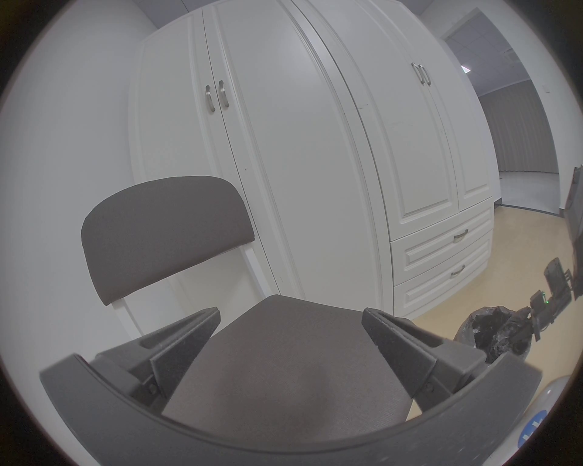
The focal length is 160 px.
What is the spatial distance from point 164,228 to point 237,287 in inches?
11.98

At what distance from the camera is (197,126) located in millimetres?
378

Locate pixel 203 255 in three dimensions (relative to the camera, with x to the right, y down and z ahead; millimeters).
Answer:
(-191, 46, 313)

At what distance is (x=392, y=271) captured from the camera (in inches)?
19.56

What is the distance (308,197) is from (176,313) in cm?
68.2

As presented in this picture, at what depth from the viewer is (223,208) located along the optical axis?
1.191 feet

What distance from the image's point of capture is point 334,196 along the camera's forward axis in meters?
0.437

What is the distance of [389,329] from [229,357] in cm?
28.9

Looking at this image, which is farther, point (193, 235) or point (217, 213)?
point (217, 213)

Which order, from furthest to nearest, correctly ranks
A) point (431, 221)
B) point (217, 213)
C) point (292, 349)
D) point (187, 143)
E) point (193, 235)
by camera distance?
point (431, 221) → point (187, 143) → point (217, 213) → point (193, 235) → point (292, 349)

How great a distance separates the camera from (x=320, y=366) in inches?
7.03

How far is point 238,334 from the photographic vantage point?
0.938 feet

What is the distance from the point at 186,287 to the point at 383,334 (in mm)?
615

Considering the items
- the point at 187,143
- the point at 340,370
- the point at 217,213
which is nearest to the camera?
the point at 340,370

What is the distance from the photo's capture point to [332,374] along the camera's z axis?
0.527ft

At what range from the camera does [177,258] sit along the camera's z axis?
0.271 meters

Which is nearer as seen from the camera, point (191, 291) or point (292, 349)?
point (292, 349)

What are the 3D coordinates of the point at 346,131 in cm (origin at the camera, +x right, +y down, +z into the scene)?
(15.9, -30.2, 39.7)

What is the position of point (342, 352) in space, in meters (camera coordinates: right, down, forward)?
(0.075, 0.173, 0.190)

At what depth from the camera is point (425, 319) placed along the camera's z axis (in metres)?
0.534

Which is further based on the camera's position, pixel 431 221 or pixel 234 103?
pixel 431 221

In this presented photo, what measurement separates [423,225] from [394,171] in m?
0.228

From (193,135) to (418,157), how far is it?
73.9 centimetres
